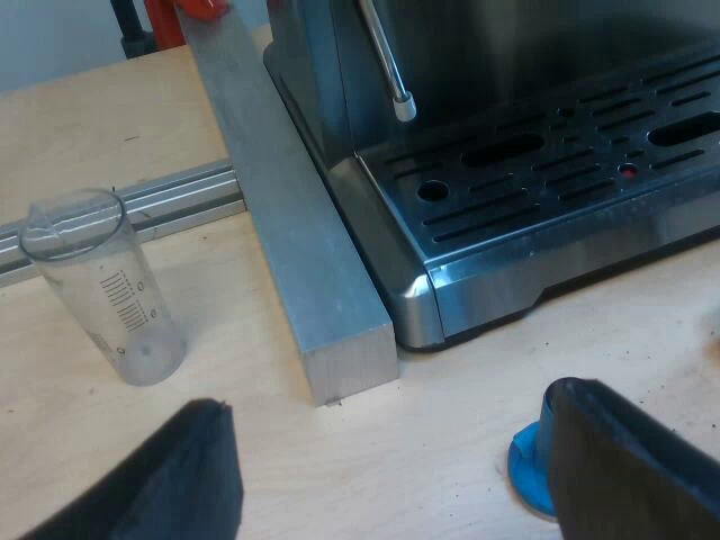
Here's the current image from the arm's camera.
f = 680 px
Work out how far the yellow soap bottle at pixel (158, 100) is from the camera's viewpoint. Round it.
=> I can't find the yellow soap bottle in this picture.
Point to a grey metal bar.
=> (287, 214)
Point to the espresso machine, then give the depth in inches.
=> (529, 180), 16 inches
